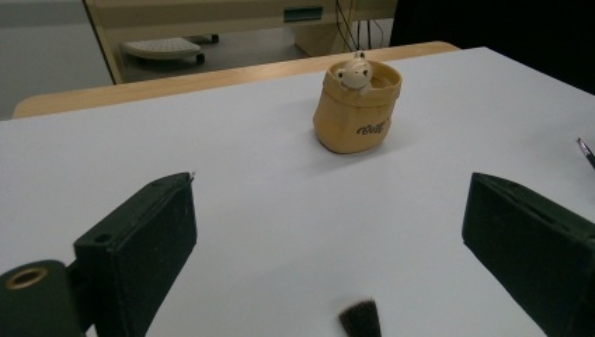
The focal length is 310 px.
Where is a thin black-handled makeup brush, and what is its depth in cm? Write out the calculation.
Location: (358, 318)
Edges: (341, 323), (377, 317)
Size in the image = √((377 - 341)² + (323 - 317)²) = 36 px
Real size ≈ 2.4 cm
Depth = focal length · real size / size in the image = 310 · 2.4 / 36 = 20.7 cm
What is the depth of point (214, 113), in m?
0.377
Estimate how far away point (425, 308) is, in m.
0.211
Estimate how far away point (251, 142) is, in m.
0.338
